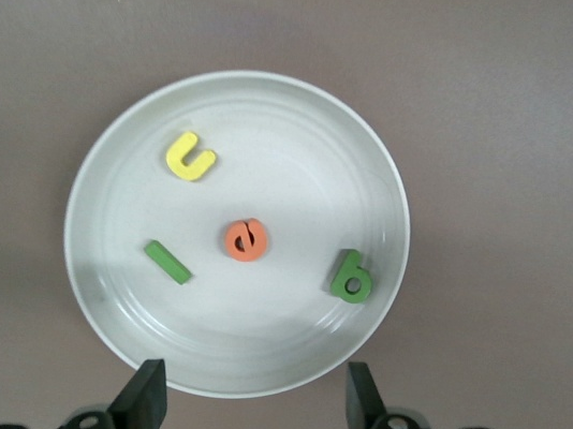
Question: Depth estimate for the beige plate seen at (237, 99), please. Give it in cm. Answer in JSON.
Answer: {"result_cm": 23.2}

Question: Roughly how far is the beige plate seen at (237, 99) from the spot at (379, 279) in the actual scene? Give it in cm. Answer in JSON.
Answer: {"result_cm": 14.2}

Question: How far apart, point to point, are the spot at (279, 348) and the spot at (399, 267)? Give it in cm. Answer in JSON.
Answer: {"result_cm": 9.7}

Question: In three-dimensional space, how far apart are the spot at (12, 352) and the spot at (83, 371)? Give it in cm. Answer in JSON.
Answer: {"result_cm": 4.5}

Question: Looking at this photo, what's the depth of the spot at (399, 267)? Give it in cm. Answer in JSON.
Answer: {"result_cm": 25.9}

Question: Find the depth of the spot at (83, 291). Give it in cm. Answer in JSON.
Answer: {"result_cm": 23.6}

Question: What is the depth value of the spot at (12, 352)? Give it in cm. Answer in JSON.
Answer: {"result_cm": 26.0}

